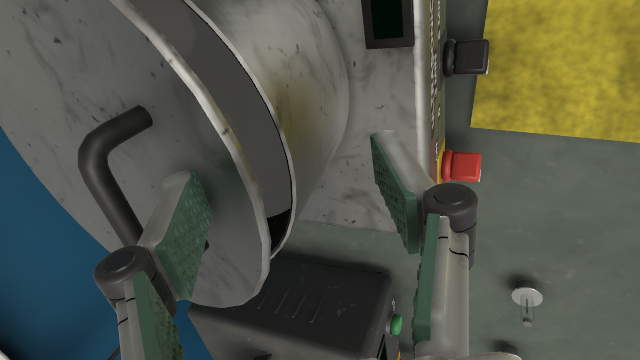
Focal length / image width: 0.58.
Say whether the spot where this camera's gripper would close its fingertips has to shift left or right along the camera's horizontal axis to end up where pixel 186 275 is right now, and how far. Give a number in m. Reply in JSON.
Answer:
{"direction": "left", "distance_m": 0.032}

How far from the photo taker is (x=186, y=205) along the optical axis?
5.56 inches

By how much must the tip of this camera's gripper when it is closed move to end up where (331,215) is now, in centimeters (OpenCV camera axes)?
(2.3, 2.9, 17.7)

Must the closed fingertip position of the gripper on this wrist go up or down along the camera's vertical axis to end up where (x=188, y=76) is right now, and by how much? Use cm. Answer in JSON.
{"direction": "up", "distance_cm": 3.8}

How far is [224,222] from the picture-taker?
172mm

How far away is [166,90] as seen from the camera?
13.9 cm

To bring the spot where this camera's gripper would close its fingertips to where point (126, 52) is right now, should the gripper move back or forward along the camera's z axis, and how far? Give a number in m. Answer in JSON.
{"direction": "back", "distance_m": 0.020}

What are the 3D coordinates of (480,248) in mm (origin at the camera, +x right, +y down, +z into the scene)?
(172, 74, 406)

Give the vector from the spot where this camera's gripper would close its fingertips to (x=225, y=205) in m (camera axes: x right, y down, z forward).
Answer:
(-0.028, 0.008, 0.005)

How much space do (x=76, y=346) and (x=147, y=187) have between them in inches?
17.01

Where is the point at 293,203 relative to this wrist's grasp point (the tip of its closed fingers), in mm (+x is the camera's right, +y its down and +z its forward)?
(-1, 10, 37)

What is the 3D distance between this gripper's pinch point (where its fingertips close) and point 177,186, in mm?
44

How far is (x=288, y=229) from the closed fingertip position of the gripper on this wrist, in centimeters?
5.6

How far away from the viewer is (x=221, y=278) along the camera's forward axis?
208mm

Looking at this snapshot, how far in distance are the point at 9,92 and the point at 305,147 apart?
169 millimetres

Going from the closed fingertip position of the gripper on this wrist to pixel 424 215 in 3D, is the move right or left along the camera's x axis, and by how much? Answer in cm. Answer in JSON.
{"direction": "right", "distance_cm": 4.5}

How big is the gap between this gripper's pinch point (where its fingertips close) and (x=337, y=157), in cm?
14.1

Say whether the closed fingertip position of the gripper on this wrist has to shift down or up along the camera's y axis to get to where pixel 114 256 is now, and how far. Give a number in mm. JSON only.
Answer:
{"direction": "down", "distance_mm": 21}

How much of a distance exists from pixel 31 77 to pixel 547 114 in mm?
344

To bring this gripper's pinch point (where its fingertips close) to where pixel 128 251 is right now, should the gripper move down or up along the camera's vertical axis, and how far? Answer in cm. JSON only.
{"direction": "down", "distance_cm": 1.9}
